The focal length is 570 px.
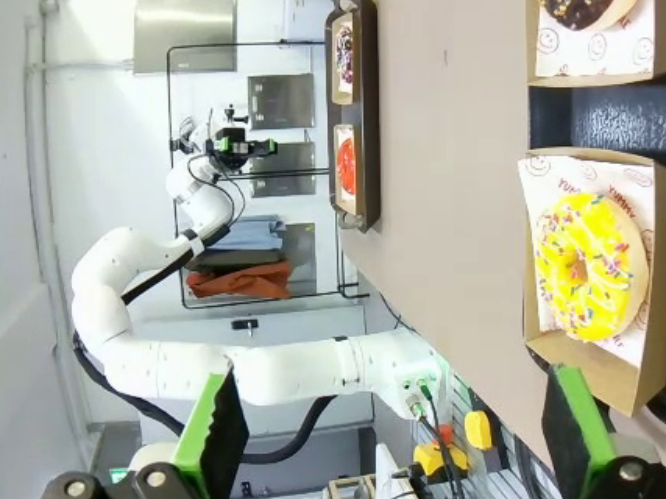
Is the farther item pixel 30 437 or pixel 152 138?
pixel 152 138

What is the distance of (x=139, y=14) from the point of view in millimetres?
3920

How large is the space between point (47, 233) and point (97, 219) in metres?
0.440

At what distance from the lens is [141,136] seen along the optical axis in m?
4.136

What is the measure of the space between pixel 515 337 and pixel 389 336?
2.021 feet

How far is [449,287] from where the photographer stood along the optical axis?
2.076 ft

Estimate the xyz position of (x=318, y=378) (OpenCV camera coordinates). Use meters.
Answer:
(-0.028, 0.238, 1.027)

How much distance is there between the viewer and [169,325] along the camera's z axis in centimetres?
442.4

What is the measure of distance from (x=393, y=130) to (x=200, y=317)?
390.8cm

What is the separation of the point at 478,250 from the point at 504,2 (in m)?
0.242

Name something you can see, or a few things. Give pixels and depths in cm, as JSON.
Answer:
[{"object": "yellow donut", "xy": [590, 264], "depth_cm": 30.6}]

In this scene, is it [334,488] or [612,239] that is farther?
[334,488]

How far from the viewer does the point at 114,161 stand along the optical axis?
13.566 ft

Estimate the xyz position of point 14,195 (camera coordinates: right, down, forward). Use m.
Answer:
(-2.143, -0.336, 3.375)

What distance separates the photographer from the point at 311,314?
4.587 m

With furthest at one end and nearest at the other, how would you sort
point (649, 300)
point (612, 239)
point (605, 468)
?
point (612, 239)
point (649, 300)
point (605, 468)

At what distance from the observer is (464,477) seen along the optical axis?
0.982 meters

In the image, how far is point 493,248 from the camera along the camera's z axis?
51.5cm
